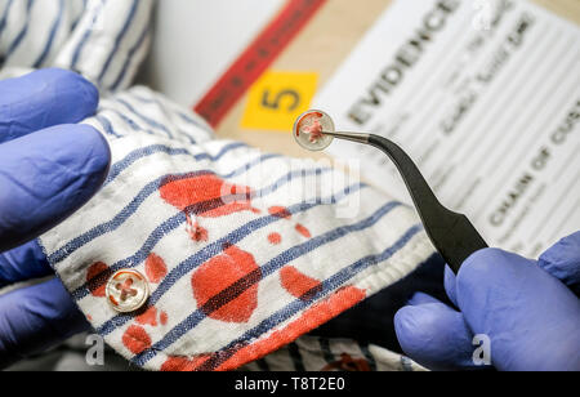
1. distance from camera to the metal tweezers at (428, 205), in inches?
The depth is 8.3 in.
